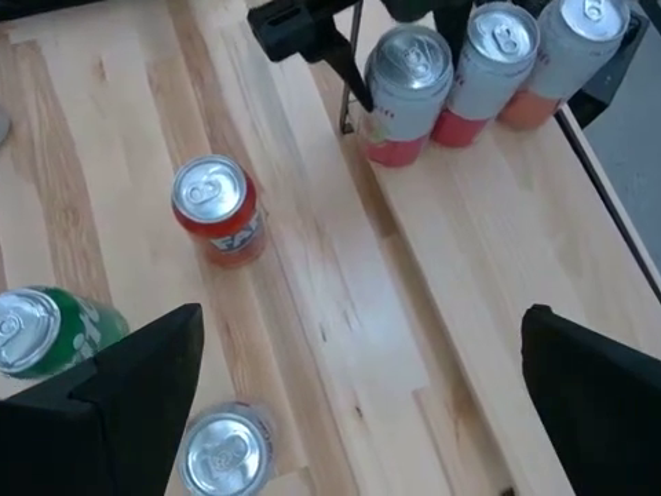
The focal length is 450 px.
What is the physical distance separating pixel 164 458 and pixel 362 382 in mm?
347

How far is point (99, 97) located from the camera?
1.574ft

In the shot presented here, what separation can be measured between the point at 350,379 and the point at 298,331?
0.217ft

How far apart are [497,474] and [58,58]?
2.037ft

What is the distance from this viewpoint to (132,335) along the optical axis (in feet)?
0.28

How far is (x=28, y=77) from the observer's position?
18.90 inches

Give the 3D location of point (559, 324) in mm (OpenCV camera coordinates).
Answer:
(48, 16, 93)

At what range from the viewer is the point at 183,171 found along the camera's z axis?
1.098 ft

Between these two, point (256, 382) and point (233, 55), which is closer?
point (256, 382)

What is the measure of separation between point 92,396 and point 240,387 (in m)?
0.36

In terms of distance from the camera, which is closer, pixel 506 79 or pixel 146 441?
pixel 146 441

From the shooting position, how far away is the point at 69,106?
0.47m

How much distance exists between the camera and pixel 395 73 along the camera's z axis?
324 mm

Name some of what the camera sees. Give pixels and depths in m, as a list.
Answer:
- shelf (525, 234): 0.422 m

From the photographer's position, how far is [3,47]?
1.602 feet

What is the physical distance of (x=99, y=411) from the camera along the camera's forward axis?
0.06m

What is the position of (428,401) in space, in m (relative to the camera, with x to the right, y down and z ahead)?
(0.091, 0.142, 0.414)

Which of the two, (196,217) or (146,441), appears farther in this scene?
(196,217)
